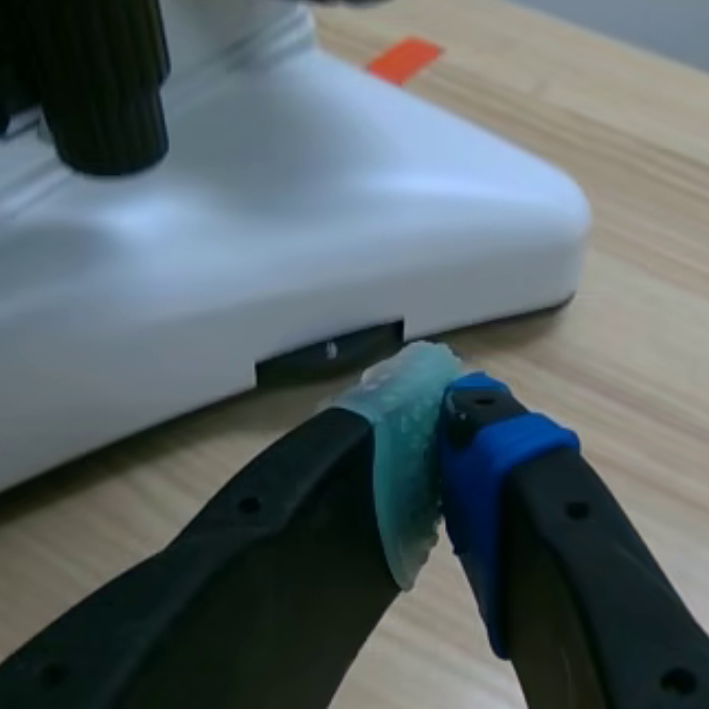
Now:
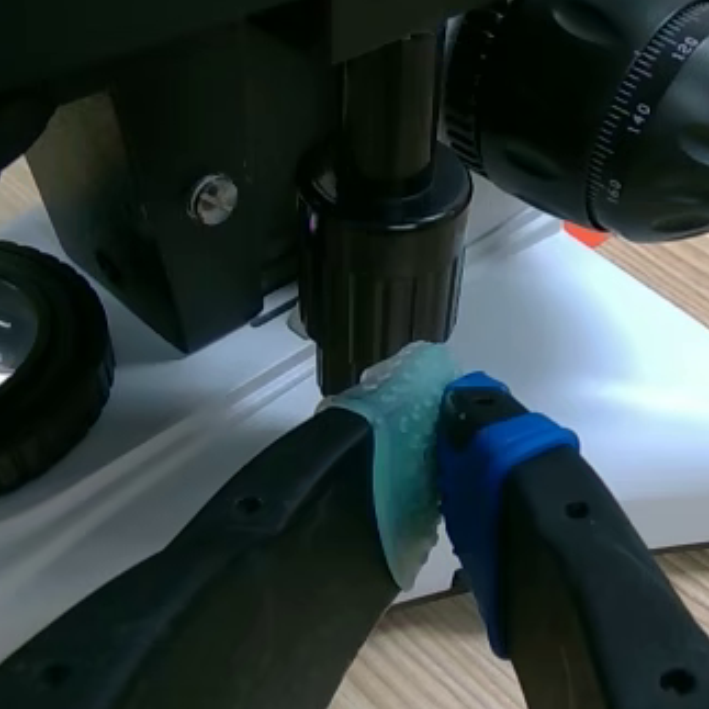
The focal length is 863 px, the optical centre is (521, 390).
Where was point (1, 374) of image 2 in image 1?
out of view
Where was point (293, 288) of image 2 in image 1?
[36, 107]
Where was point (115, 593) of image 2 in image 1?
on the gripper
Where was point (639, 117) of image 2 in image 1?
out of view
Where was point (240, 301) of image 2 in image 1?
out of view
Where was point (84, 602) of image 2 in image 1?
on the gripper
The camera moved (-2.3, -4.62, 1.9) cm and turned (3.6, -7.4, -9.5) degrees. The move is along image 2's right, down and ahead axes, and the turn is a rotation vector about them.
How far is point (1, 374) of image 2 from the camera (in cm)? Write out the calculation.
Match in image 1: out of view, so can't triangulate
Depth: about 15.8 cm
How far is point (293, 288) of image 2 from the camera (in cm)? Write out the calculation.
Match in image 1: (36, 107)
Lens distortion: too large to triangulate
Depth: about 19.8 cm
